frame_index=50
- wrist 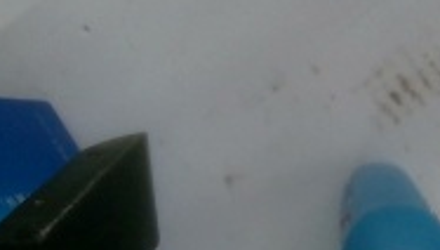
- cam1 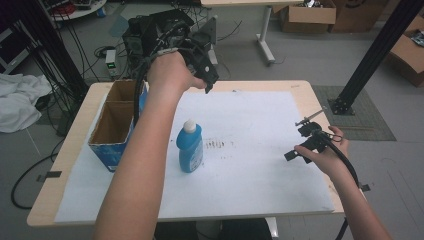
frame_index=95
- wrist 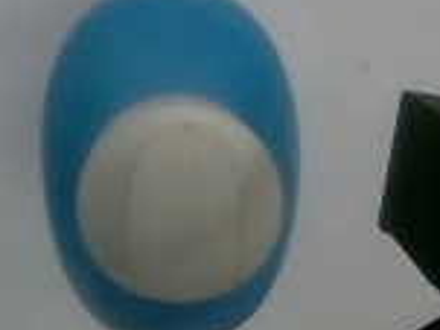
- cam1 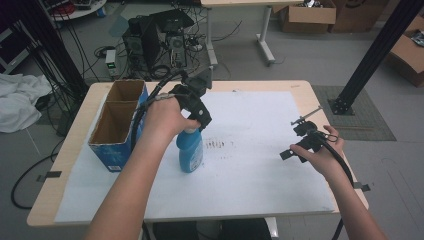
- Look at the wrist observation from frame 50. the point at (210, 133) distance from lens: 38.5 centimetres
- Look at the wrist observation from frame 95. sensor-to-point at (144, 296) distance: 10.7 centimetres
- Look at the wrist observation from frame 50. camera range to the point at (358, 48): 35.8 centimetres
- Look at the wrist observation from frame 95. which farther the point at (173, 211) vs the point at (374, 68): the point at (374, 68)
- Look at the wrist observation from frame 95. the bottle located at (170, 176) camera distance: 9.7 centimetres
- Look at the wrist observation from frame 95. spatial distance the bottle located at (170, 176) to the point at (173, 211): 0.5 centimetres
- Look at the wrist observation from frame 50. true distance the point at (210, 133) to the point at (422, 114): 15.5 centimetres
